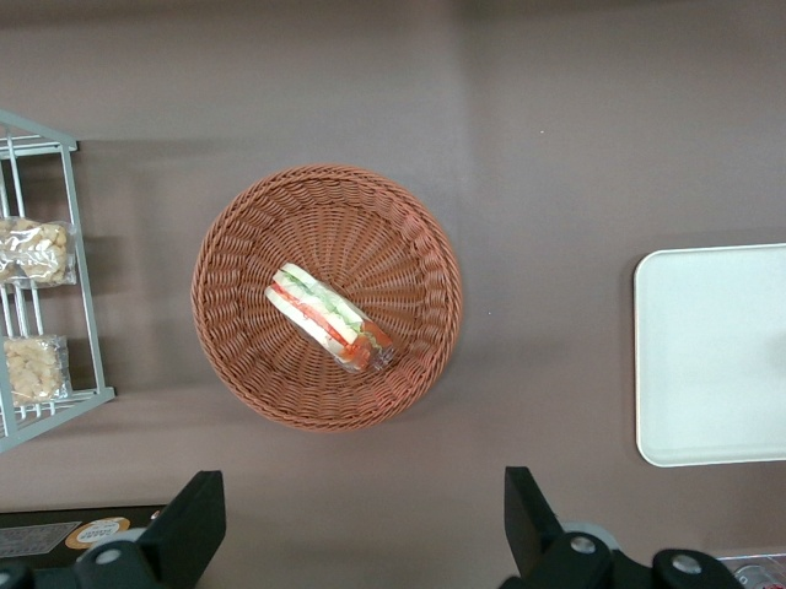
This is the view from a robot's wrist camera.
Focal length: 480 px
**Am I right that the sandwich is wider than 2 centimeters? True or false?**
True.

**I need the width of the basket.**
Somewhere near 29.5 centimeters.

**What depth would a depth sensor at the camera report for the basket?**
It's roughly 55.0 centimeters from the lens.

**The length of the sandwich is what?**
16.6 centimeters.

